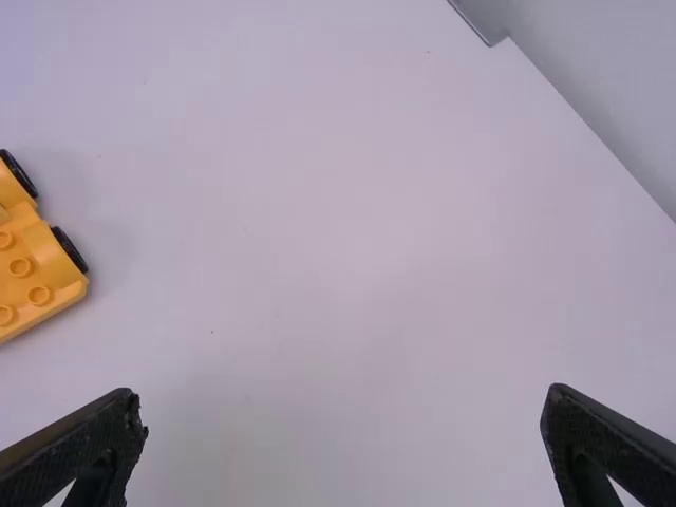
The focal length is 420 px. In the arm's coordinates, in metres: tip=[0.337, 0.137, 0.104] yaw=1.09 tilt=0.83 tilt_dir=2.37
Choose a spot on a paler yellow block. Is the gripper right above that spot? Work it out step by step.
Paler yellow block: pixel (43, 269)
Where the gripper would land: (264, 404)
Error right in the picture ≈ -0.107 m
Error up in the picture ≈ 0.059 m
Picture right, in the arm's axes = (cos(yaw), sin(yaw)) = (cos(1.09), sin(1.09)) = (0.462, 0.887)
Picture up, in the arm's axes = (-sin(yaw), cos(yaw)) = (-0.887, 0.462)
Move = error right × picture right + error up × picture up = -0.107 × (0.462, 0.887) + 0.059 × (-0.887, 0.462) = (-0.102, -0.068) m
Target = tip + move = (0.337, 0.137) + (-0.102, -0.068) = (0.235, 0.069) m
Length of the move = √((-0.102)² + (-0.068)²) = 0.123 m
Lined up (within 0.02 m)? 0.123 ≥ 0.02, so no
